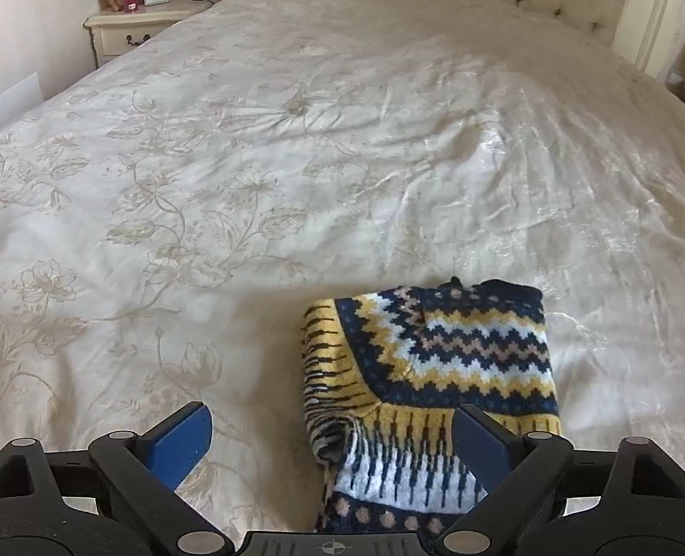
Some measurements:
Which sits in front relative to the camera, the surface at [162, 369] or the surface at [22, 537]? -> the surface at [22, 537]
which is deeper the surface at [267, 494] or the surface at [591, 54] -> the surface at [591, 54]
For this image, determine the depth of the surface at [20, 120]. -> 59.7 cm
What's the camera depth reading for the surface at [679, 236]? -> 56.1 cm
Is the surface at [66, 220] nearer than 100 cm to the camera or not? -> yes
